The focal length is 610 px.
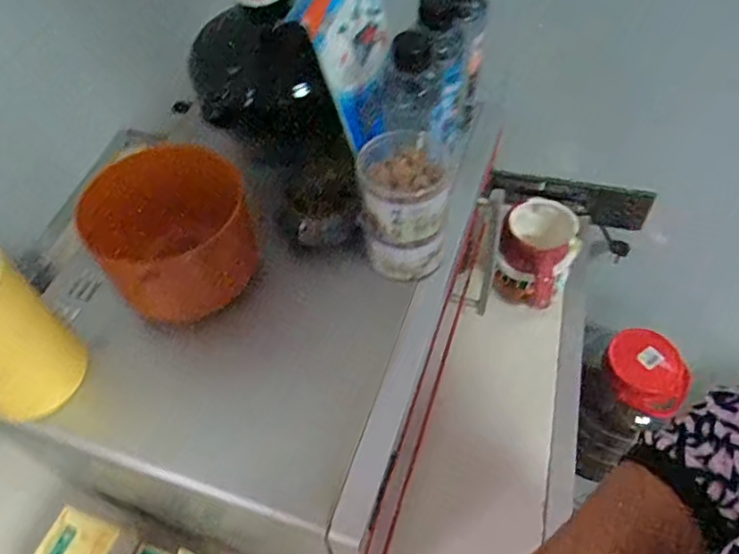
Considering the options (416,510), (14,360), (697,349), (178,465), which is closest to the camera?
(14,360)

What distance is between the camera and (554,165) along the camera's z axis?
35.88 inches

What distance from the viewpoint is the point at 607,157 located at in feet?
2.83

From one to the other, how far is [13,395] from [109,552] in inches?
9.33

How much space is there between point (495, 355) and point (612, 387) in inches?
14.26

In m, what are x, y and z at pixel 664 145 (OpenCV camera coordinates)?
(0.399, -0.178, 0.817)

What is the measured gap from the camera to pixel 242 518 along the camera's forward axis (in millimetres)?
641

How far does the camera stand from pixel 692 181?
0.89 metres

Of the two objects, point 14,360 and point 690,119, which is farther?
point 690,119

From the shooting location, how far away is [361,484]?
0.72 metres

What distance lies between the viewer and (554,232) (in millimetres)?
826

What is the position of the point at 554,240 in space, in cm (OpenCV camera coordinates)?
(25.3, -5.0, 83.1)

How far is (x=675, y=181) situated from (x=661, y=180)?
0.81 inches

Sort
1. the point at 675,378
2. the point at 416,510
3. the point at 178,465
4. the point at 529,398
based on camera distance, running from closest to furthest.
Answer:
the point at 178,465, the point at 416,510, the point at 529,398, the point at 675,378

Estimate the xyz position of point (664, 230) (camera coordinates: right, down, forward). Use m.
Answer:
(0.487, -0.077, 0.999)

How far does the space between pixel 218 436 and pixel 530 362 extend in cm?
42.5

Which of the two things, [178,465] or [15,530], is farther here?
[15,530]

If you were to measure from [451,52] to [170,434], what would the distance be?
0.46m

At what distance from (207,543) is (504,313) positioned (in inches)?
18.45

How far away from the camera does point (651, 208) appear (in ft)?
3.17

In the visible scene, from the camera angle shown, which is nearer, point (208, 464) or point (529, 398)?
point (208, 464)

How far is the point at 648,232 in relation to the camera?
3.342 feet

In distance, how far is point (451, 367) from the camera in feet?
2.65
